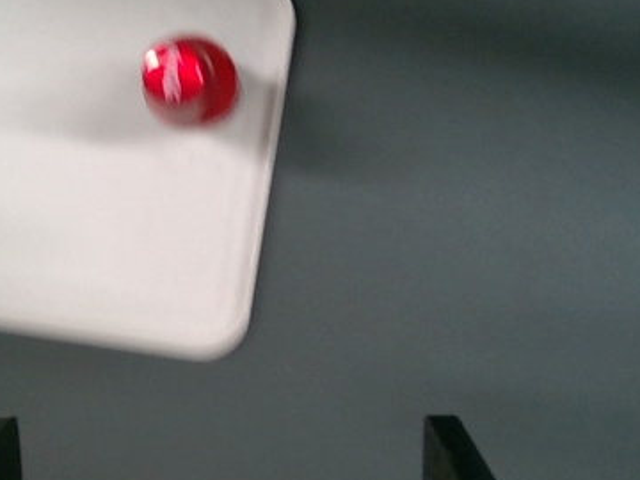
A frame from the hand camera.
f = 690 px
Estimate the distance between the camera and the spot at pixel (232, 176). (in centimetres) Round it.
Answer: 48
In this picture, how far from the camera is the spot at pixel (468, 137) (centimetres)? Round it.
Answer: 49
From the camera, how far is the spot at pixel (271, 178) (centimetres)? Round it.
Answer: 48
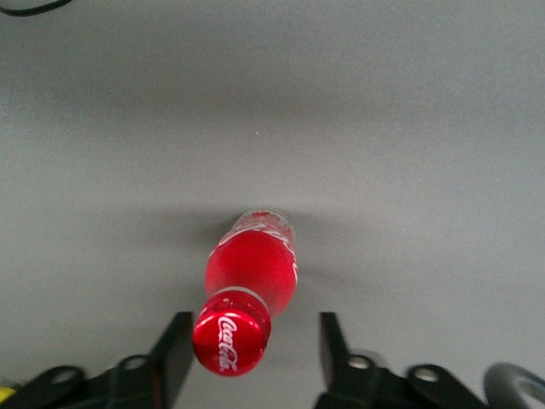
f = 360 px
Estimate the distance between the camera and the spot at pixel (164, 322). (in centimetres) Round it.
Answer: 32
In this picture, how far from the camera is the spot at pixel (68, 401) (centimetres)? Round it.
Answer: 10
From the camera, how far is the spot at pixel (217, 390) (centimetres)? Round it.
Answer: 32
